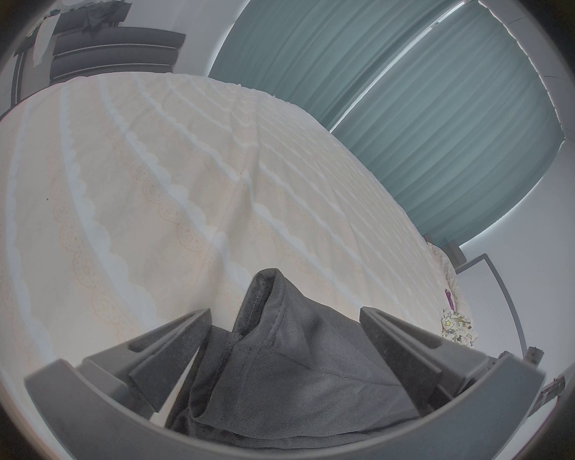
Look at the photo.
**Question:** Say which is more distant from the camera: pixel column 182, row 309 or pixel column 226, row 237.
**Answer:** pixel column 226, row 237

**Question:** Length of the straight line joining pixel column 386, row 197 and pixel column 182, row 309 (cm)? Roughly is fine.
**Answer:** 102 cm

**Question:** Estimate the distance that separates pixel column 381, row 150 and pixel column 387, row 219. In cm, please. Roughly is fine.
**Answer:** 103 cm

**Question:** Pick the nearer of pixel column 387, row 219 and pixel column 198, row 213.
**Answer:** pixel column 198, row 213

**Question:** What's the distance to pixel column 386, row 197 from the camera position (cm)? Roughly is fine.
**Answer:** 85 cm

**Question:** how far away is pixel column 315, row 257 from the camera in this shot
In cm, please. Roughly is fine.
**Answer:** 19 cm

